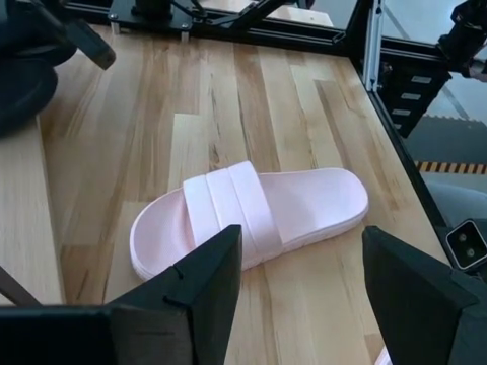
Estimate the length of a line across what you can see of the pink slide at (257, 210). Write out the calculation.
Physical size ≈ 24.5 cm
Endpoints: (131, 250), (358, 180)
Apparent size = √((358 − 131)² + (250 − 180)²) = 238 px
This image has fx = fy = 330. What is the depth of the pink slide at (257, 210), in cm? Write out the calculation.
Depth = focal length × physical size ÷ apparent size = 330 × 24.5 ÷ 238 = 34.0 cm
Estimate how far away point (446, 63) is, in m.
0.68
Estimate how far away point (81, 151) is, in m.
0.37
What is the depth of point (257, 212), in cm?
29.0
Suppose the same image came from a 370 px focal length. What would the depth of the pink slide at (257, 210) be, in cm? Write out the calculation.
Depth = focal length × physical size ÷ apparent size = 370 × 24.5 ÷ 238 = 38.1 cm
